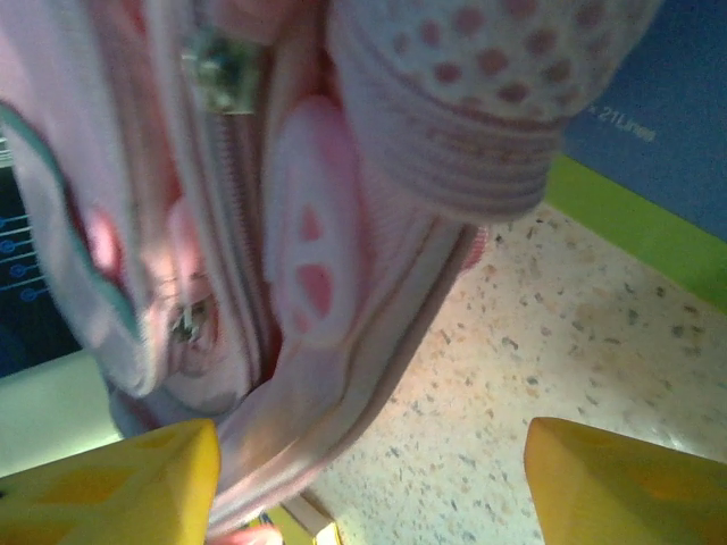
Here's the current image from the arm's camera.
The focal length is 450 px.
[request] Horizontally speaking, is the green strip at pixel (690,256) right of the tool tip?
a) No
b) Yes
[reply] b
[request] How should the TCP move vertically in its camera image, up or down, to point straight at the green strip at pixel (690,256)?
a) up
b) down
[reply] a
